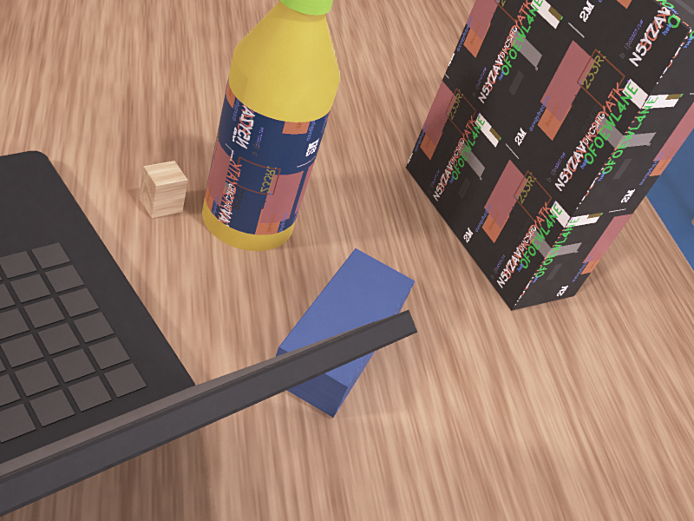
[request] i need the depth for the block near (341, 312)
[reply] 0.452 metres
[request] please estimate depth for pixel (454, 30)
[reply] 0.821 metres
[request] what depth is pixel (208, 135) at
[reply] 0.584 metres
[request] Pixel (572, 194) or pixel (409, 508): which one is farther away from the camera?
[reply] pixel (572, 194)
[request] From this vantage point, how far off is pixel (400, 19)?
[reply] 0.805 metres
